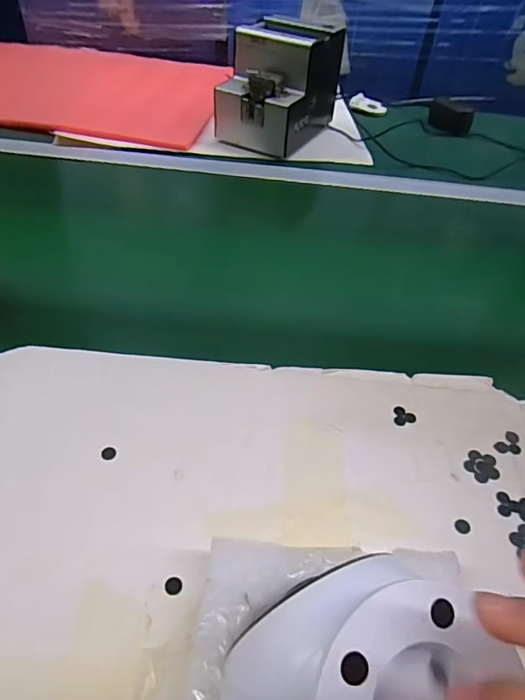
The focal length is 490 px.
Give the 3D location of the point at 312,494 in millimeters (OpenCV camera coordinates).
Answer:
(36, 103, 352)

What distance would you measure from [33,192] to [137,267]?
28.6cm

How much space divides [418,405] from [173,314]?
36.00 inches

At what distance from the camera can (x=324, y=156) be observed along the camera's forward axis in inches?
29.86

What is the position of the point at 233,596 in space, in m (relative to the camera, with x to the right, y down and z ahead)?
(-0.015, 0.131, 0.260)

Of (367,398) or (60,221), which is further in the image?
(60,221)

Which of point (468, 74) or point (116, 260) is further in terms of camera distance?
point (116, 260)

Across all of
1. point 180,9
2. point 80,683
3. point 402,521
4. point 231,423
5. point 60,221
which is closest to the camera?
point 80,683

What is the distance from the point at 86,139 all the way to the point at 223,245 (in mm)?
517

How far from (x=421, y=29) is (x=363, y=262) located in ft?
1.594

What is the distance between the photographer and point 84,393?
39.4cm

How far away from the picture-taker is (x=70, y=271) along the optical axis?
1225 millimetres

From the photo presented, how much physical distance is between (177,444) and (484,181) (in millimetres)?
664

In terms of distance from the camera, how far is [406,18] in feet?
3.158

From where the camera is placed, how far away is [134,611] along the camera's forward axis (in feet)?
0.942

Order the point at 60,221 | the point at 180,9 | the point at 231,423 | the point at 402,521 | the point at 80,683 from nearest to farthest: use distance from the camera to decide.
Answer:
the point at 80,683, the point at 402,521, the point at 231,423, the point at 180,9, the point at 60,221

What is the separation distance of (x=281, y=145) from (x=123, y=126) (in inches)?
11.39

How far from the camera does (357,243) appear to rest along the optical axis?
1201mm

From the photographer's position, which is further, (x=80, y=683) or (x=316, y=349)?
(x=316, y=349)

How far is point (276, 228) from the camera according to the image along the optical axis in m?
1.190

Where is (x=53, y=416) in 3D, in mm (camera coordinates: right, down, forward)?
(-160, 51, 378)

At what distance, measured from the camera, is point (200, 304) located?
1249mm

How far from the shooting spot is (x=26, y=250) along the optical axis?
1.183m
